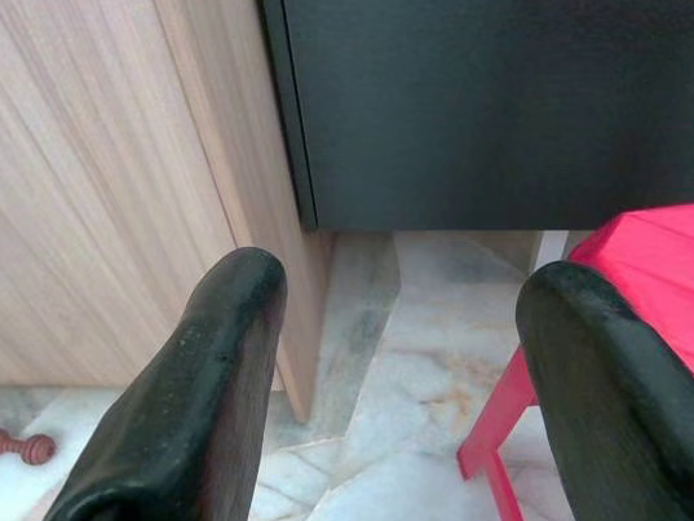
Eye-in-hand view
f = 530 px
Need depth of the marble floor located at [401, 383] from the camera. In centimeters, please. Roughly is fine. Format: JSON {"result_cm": 78}
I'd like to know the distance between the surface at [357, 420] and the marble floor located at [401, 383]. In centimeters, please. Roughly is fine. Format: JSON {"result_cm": 9}
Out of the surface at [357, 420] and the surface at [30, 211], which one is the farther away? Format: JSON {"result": "surface at [357, 420]"}
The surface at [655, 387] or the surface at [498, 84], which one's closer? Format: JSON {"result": "surface at [655, 387]"}
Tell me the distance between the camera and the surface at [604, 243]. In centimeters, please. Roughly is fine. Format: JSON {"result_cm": 34}
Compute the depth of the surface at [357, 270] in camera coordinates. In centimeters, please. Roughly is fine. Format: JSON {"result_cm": 94}
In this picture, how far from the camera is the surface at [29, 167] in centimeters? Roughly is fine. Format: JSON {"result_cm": 44}
